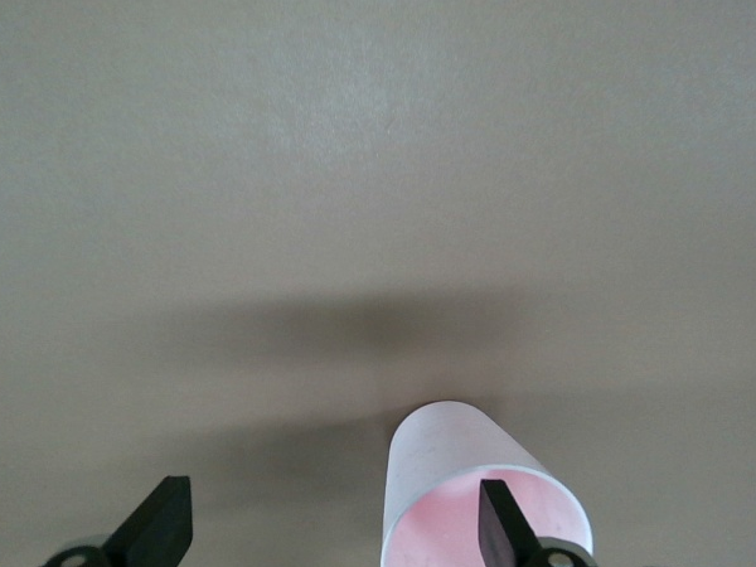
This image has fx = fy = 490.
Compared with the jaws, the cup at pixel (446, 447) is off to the right.
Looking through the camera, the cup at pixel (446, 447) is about 184 millimetres away.
